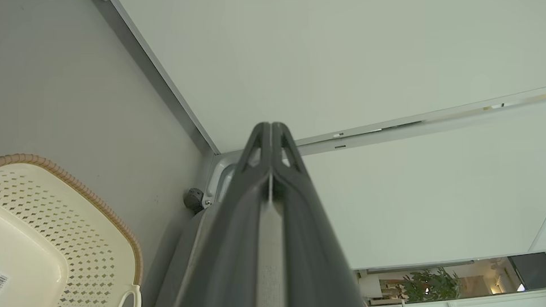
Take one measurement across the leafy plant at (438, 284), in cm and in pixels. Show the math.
Actual span ≈ 81.5 cm
Edges: (402, 288), (459, 282)
Span in pixels = √((459 - 402)² + (288 - 282)²) = 57 px
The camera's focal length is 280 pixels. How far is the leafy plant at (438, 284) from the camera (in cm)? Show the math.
Depth = focal length · actual span / span in pixels = 280 · 81.5 / 57 = 400.4 cm
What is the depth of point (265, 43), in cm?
68.6
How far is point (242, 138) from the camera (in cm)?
90.5
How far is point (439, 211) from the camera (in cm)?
108.4
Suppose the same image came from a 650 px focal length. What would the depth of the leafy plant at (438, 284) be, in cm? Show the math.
Depth = focal length · actual span / span in pixels = 650 · 81.5 / 57 = 929.4 cm
